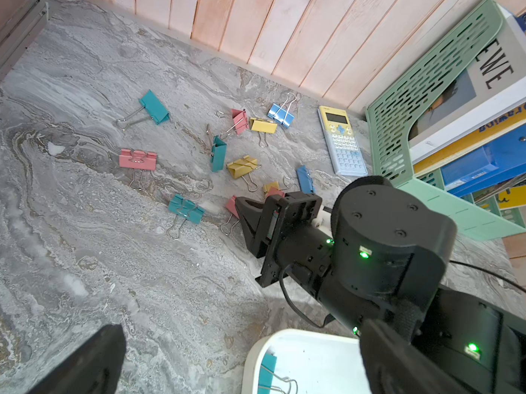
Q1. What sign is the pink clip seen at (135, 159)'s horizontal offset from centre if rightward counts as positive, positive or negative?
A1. Negative.

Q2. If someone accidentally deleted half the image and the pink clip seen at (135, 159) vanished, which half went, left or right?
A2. Left.

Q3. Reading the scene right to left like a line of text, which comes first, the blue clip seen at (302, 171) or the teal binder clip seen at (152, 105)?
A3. The blue clip.

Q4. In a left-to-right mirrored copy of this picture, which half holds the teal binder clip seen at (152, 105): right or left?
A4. Right.

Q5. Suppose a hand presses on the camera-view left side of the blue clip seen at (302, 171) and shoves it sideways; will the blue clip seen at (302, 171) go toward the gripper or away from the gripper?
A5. Away from the gripper.

